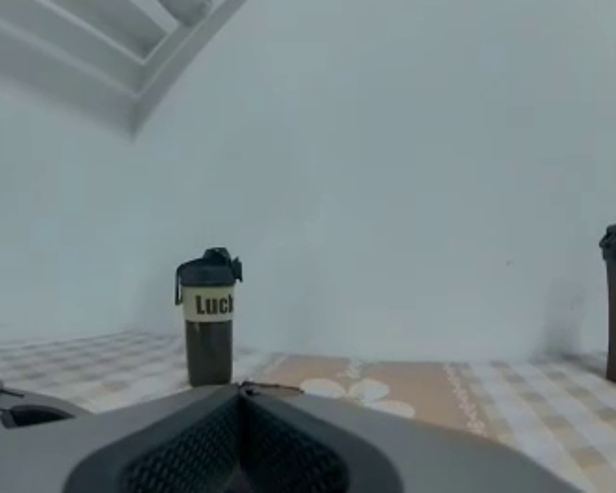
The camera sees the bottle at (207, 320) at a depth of 375 mm.
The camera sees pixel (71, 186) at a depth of 614 mm.
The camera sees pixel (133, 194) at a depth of 802 mm.
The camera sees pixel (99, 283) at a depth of 687 mm.
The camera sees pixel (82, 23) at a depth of 608 mm.
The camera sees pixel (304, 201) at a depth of 621 mm.
